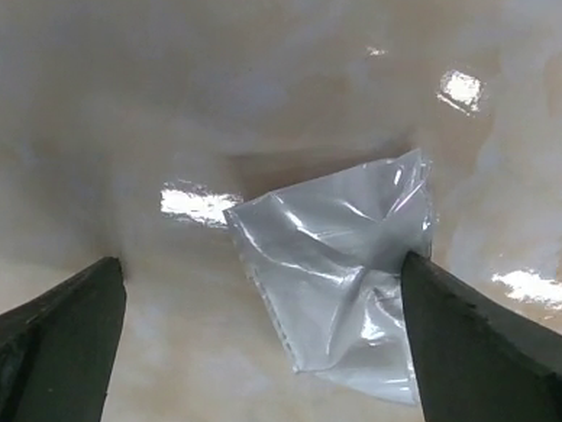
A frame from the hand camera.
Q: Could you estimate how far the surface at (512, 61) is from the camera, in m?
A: approx. 0.116m
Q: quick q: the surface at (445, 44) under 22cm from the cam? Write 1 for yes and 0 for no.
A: 1
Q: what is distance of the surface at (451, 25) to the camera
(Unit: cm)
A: approx. 11.2cm
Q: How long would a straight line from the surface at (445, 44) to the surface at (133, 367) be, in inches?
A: approx. 5.0in
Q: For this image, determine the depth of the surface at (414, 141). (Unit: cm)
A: approx. 12.7cm
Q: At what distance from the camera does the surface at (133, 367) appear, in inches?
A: approx. 6.9in
